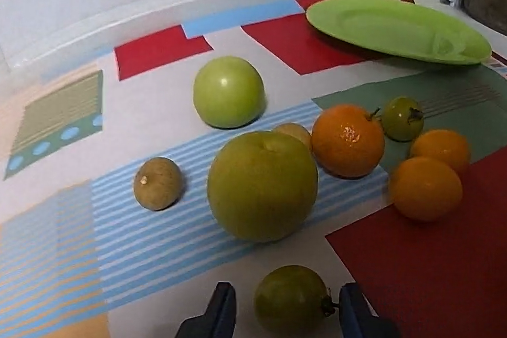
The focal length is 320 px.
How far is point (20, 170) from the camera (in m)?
0.201
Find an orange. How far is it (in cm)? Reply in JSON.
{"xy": [347, 140], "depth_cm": 15.6}
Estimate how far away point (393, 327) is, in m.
0.086
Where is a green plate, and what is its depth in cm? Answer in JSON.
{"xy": [379, 24], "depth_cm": 33.9}
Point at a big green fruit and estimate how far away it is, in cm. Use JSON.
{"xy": [263, 178], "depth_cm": 12.3}
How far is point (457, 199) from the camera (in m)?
0.145
